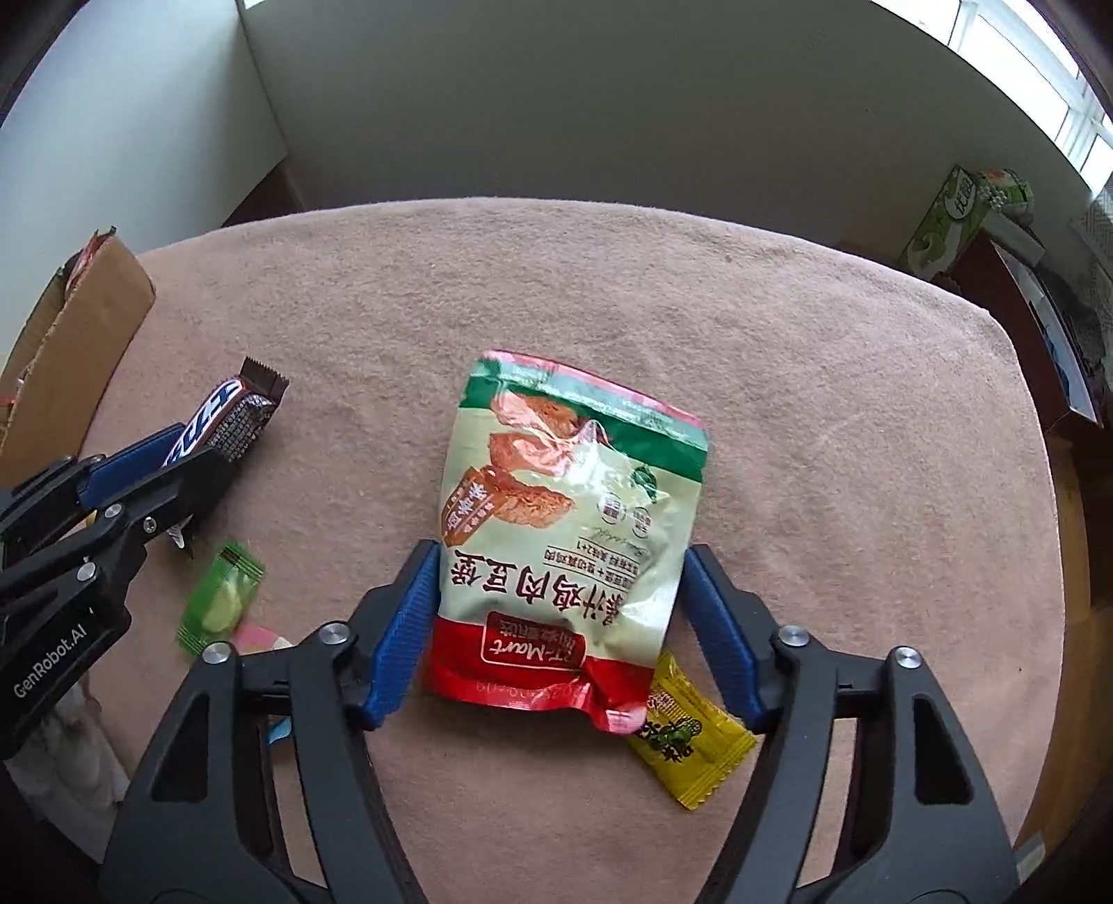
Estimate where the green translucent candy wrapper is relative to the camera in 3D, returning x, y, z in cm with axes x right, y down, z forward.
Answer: (-11.2, 5.1, 10.6)
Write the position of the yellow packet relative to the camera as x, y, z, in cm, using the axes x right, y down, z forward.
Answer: (3.5, 8.0, 8.9)
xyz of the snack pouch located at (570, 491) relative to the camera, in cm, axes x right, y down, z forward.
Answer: (0.3, 1.2, 10.0)
